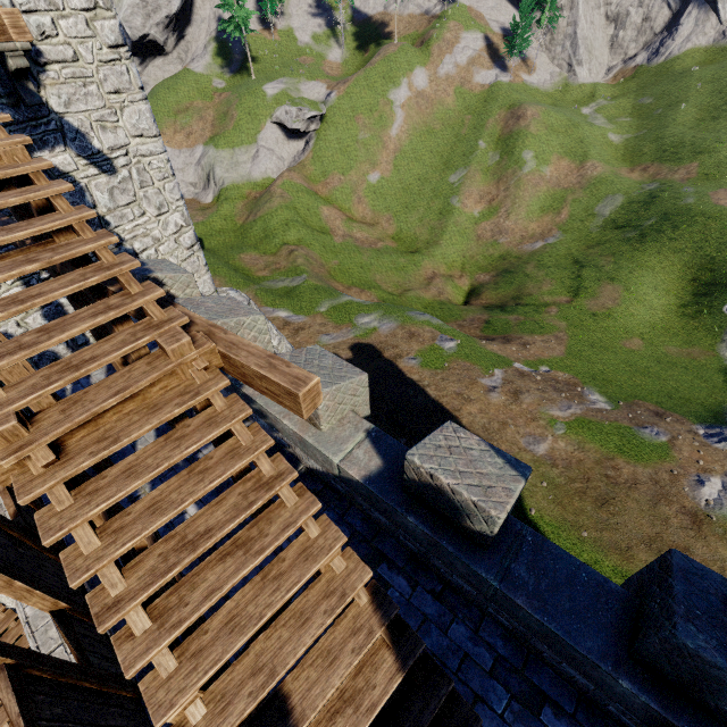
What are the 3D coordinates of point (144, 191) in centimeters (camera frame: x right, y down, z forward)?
(-606, -477, 1008)

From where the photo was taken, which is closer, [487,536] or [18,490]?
[18,490]

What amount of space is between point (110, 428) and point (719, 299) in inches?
1739

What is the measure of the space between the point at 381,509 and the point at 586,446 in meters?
19.2

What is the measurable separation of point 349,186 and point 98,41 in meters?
45.6

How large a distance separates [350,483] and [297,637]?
2.87 meters

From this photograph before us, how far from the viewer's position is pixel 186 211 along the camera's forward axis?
11.5 m

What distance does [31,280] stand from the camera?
27.2 feet

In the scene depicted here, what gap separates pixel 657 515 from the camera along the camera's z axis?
55.5 feet

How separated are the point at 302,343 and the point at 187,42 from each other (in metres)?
62.6

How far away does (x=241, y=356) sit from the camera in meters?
3.75

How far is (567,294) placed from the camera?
36188 millimetres

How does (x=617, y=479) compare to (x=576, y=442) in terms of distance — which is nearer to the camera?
(x=617, y=479)

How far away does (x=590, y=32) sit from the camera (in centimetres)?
5591

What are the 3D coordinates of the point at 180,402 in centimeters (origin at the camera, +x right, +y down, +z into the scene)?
(-175, 37, 347)

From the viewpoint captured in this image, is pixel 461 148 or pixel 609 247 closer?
pixel 609 247

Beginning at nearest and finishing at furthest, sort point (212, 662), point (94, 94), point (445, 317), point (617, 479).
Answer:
1. point (212, 662)
2. point (94, 94)
3. point (617, 479)
4. point (445, 317)

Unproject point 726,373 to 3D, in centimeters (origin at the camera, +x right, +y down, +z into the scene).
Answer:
(2718, 72, 2722)

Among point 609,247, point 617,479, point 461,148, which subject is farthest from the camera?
point 461,148

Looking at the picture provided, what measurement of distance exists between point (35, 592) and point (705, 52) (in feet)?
277

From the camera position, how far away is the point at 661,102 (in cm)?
5050

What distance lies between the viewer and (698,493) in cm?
1755

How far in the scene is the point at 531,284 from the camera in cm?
3838
